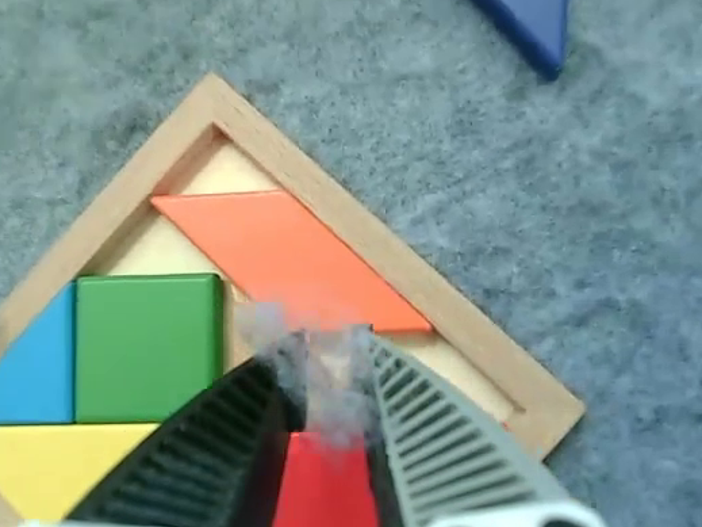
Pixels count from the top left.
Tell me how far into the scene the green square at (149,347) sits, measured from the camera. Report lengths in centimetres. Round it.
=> 15 centimetres
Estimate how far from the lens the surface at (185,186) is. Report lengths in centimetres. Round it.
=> 16 centimetres
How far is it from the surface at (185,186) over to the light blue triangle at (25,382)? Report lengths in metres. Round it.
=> 0.06 metres
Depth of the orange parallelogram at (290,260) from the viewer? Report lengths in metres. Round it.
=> 0.15 metres
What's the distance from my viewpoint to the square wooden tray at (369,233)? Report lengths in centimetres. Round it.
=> 15 centimetres
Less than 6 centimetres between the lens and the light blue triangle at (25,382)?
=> no
